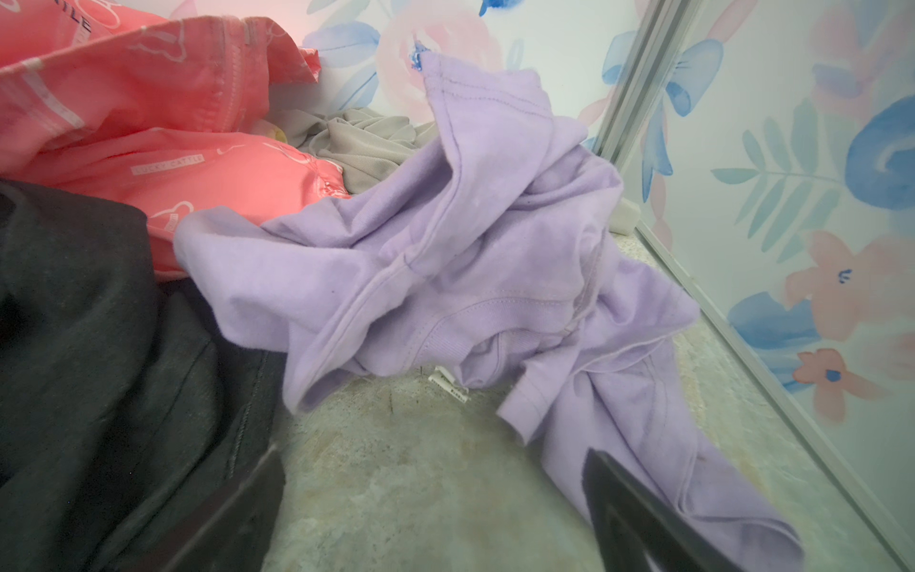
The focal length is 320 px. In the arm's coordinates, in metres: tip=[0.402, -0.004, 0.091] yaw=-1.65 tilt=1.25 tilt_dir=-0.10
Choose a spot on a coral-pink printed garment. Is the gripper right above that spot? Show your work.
Coral-pink printed garment: pixel (131, 94)
Going straight down, the gripper lands at: (422, 525)
Error right in the picture ~ -0.164 m
Error up in the picture ~ 0.165 m
Picture right, in the arm's axes = (cos(yaw), sin(yaw)) = (cos(-1.65), sin(-1.65)) = (-0.079, -0.997)
Picture up, in the arm's axes = (-sin(yaw), cos(yaw)) = (0.997, -0.079)
Move = error right * picture right + error up * picture up = -0.164 * (-0.079, -0.997) + 0.165 * (0.997, -0.079) = (0.177, 0.150) m
Target = tip + move = (0.402, -0.004) + (0.177, 0.150) = (0.579, 0.146) m
Length of the move = sqrt(0.177**2 + 0.150**2) = 0.232 m
Lined up (within 0.02 m)? 0.232 >= 0.02, so no
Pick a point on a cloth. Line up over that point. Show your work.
Cloth: pixel (465, 269)
Going straight down, the gripper lands at: (422, 525)
Error right in the picture ~ 0.016 m
Error up in the picture ~ 0.079 m
Picture right, in the arm's axes = (cos(yaw), sin(yaw)) = (cos(-1.65), sin(-1.65)) = (-0.079, -0.997)
Picture up, in the arm's axes = (-sin(yaw), cos(yaw)) = (0.997, -0.079)
Move = error right * picture right + error up * picture up = 0.016 * (-0.079, -0.997) + 0.079 * (0.997, -0.079) = (0.077, -0.022) m
Target = tip + move = (0.402, -0.004) + (0.077, -0.022) = (0.479, -0.026) m
Length of the move = sqrt(0.077**2 + (-0.022)**2) = 0.080 m
Lined up before moving (within 0.02 m)? 0.080 >= 0.02, so no
